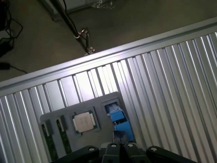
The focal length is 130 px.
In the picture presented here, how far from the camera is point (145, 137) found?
32.9cm

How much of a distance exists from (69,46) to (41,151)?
39.41 inches

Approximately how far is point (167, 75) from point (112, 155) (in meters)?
0.29

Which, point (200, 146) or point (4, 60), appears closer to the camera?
point (200, 146)

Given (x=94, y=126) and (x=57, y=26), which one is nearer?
(x=94, y=126)

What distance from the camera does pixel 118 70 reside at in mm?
337

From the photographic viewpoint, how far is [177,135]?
0.33 meters

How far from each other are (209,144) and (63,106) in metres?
0.38

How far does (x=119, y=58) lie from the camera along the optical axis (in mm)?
338

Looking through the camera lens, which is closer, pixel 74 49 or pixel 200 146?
pixel 200 146

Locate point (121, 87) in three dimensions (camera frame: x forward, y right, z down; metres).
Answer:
(0.334, 0.033, 0.011)

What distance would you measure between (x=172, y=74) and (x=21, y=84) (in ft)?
1.26

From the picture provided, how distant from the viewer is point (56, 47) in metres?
1.18

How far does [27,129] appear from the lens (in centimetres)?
32.9

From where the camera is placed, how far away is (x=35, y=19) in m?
1.19

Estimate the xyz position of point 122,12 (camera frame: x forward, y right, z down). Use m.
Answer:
(1.181, 0.127, -0.629)

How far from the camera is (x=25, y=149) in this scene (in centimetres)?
32.7
